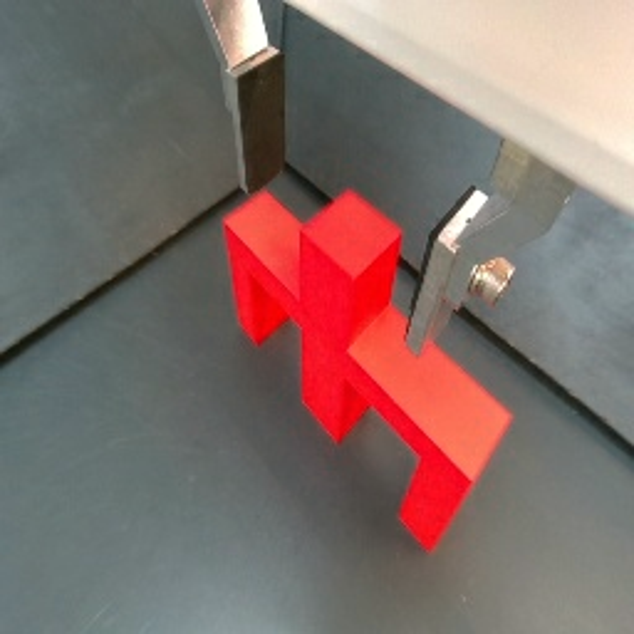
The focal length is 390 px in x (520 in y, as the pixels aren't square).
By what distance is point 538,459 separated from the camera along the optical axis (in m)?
0.22

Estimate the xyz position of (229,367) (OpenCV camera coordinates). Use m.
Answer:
(-0.051, 0.023, 0.247)

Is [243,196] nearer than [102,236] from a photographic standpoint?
No

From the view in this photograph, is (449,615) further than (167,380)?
No

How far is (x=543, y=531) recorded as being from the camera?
0.20 metres

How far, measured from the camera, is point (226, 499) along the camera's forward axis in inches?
8.09

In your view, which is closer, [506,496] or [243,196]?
[506,496]

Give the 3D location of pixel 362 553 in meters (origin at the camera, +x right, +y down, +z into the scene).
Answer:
(0.027, 0.088, 0.193)

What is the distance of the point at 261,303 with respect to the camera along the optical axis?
0.782ft

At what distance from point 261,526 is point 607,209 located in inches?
9.28

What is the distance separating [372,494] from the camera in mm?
208

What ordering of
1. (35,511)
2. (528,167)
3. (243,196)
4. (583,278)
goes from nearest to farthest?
(528,167), (35,511), (583,278), (243,196)

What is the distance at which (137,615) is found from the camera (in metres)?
0.18

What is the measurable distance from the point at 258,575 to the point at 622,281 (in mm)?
232

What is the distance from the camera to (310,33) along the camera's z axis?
0.33 metres

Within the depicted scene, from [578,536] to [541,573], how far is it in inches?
1.09

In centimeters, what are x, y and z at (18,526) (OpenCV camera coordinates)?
(-14.9, 7.9, 19.7)

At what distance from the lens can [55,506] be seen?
0.662 feet

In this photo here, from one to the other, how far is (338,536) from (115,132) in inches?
9.88

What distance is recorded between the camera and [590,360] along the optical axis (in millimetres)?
225

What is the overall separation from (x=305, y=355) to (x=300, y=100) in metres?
0.21

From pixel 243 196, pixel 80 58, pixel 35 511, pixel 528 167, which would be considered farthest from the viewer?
pixel 243 196

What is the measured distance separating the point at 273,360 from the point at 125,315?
0.11 m
